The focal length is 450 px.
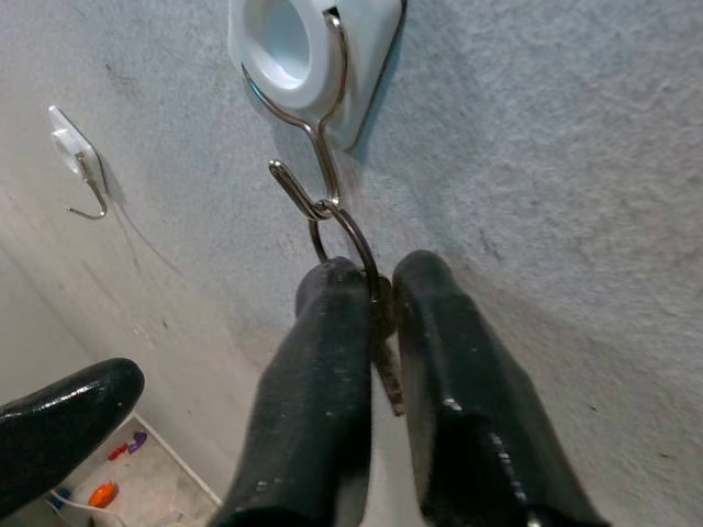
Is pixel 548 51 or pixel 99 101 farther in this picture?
pixel 99 101

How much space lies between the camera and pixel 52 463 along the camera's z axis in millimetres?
143

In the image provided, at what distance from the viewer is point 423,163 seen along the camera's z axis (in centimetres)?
10.0

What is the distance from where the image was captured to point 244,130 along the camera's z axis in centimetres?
14.0

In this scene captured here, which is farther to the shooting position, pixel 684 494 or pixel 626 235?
pixel 684 494

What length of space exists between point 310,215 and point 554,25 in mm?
74

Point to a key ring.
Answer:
(343, 225)

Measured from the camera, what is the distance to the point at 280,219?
0.155m

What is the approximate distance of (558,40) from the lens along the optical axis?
0.227 feet

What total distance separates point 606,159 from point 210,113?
0.393 ft

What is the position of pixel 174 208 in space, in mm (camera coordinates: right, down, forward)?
(-84, -22, 216)

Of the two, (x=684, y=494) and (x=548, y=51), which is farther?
(x=684, y=494)

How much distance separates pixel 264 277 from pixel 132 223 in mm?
134

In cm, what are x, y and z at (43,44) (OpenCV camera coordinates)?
(-14.5, -9.9, 21.3)

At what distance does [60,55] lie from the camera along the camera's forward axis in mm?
205

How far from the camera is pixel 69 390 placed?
0.473 feet

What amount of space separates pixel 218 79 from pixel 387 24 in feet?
0.230

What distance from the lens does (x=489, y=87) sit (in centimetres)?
8.1
